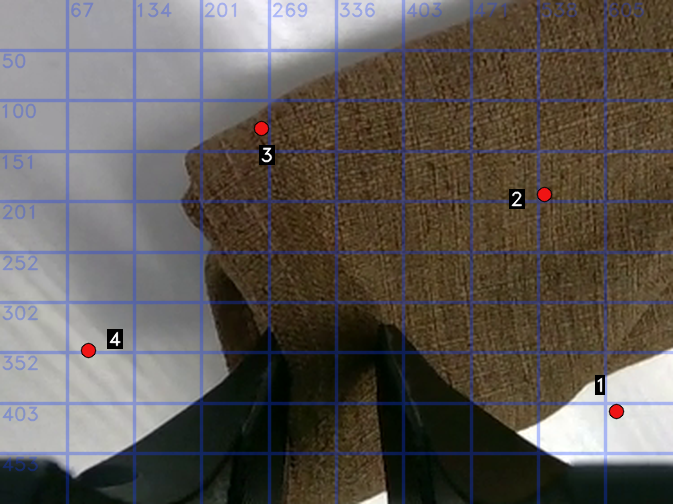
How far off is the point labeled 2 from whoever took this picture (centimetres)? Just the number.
14.1
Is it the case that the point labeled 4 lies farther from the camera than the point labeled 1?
No
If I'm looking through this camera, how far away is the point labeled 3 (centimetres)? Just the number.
12.9
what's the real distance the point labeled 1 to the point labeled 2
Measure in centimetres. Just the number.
8.9
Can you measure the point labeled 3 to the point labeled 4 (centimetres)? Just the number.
6.1
